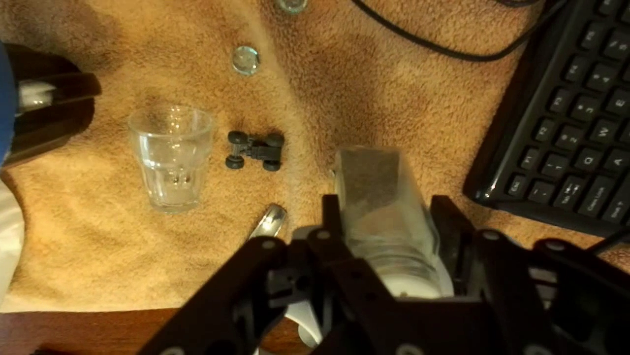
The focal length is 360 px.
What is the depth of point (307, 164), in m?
0.261
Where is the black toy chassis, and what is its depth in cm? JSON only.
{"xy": [255, 152], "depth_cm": 24.7}
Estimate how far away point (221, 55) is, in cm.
24.1
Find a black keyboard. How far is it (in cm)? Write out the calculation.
Pixel: (586, 133)
Opposite edges: (546, 26), (546, 222)
Size in pixels = 222 - 26 = 196 px
Real size ~ 12.5 cm
Distance from the camera = focal length * real size / size in pixels = 360 * 12.5 / 196 = 23.0 cm
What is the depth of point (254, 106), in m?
0.250
